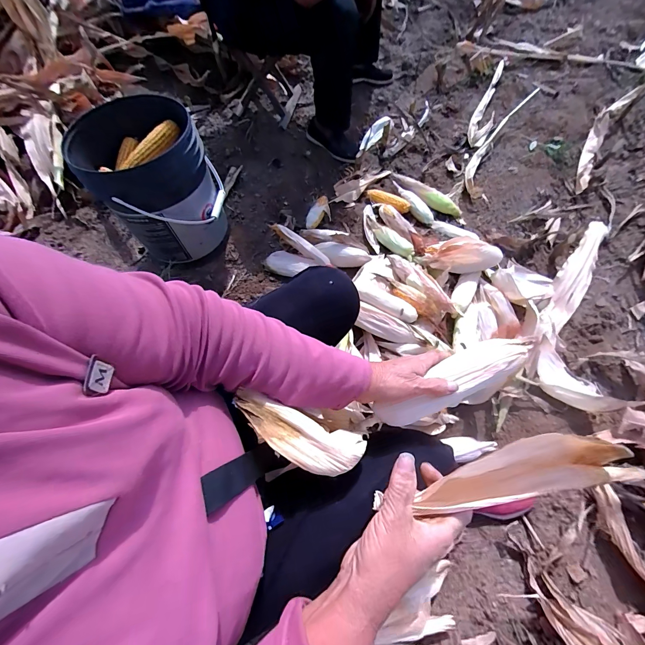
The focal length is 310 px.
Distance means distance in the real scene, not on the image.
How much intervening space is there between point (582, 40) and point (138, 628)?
2.576 meters

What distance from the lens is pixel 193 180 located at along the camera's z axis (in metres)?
0.806

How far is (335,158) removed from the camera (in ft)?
4.183

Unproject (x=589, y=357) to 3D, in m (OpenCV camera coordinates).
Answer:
(0.722, 0.094, 0.852)

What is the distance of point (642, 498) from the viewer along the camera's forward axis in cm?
70.6

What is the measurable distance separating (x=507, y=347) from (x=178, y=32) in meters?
1.592

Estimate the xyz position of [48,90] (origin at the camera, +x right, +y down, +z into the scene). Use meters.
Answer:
(-0.948, -0.804, 1.089)

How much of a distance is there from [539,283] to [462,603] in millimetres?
909

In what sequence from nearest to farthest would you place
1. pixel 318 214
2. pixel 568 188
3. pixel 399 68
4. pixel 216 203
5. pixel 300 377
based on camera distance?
pixel 300 377
pixel 216 203
pixel 318 214
pixel 568 188
pixel 399 68

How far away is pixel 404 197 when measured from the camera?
44.85 inches

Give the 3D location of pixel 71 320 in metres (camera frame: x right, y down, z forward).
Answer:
(-0.158, -0.001, 0.198)

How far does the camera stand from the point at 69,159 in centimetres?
72.2

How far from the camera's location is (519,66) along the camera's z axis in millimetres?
1513

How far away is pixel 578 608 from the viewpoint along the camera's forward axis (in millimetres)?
660

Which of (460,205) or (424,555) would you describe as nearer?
(424,555)

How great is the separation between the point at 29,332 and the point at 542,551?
0.982 meters

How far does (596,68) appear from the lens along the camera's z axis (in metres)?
1.524

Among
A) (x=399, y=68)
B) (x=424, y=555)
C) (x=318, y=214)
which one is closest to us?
(x=424, y=555)

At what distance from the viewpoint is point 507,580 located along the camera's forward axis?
687 millimetres

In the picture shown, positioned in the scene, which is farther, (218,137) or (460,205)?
(218,137)

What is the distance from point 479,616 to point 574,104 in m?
1.942

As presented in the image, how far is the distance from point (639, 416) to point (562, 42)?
6.258ft

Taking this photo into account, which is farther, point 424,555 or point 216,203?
point 216,203
